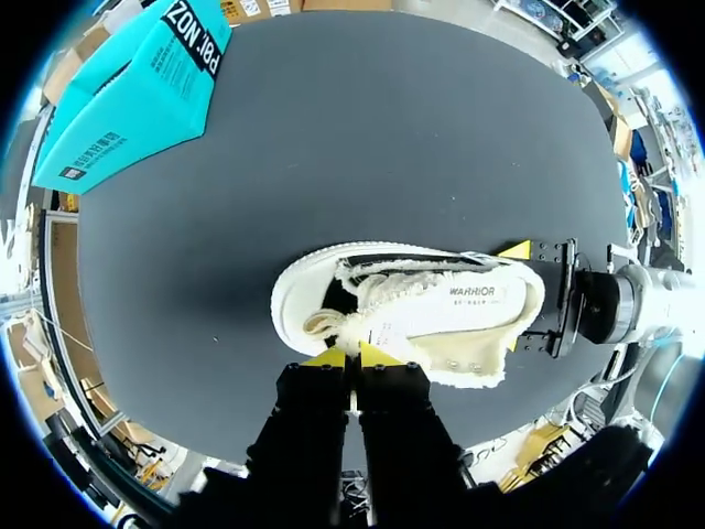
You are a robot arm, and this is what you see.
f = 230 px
What is the true 3D distance from the surface at (242, 97) to the surface at (176, 263)? Round it. Tell me briefly.

Straight line: 0.21 m.

What distance separates the surface at (195, 93) from the surface at (255, 138)? Round it. Tell me briefly.

0.10 m

I'd like the distance from the camera to the surface at (176, 263). Round it. Tell me briefly.

0.21 m.

If I'm looking through this camera, how far away is the surface at (195, 93)? Round it. Tell me briefly.

Depth: 0.16 m.

Report the point-to-point distance between the surface at (301, 109) and the surface at (283, 256). Round it. Tell me briefly.

Somewhere around 0.16 m.

